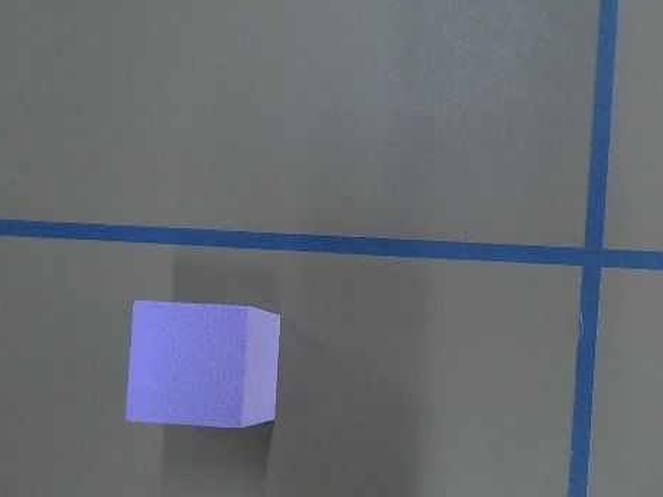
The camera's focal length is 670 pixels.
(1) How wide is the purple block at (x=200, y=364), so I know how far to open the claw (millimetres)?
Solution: Approximately 78 millimetres
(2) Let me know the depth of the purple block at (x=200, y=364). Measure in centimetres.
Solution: Approximately 33.0 centimetres
